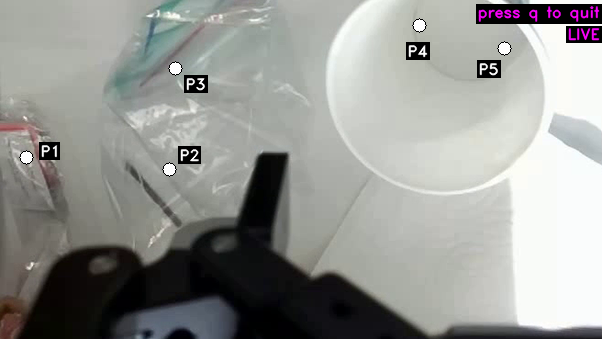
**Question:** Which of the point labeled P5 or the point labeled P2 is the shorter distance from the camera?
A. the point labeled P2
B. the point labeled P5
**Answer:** B.

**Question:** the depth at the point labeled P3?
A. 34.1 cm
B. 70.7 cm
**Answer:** A.

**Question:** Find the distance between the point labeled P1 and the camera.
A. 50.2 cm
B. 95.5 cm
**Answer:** A.

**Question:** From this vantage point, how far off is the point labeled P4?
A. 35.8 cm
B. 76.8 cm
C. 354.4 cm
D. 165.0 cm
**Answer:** A.

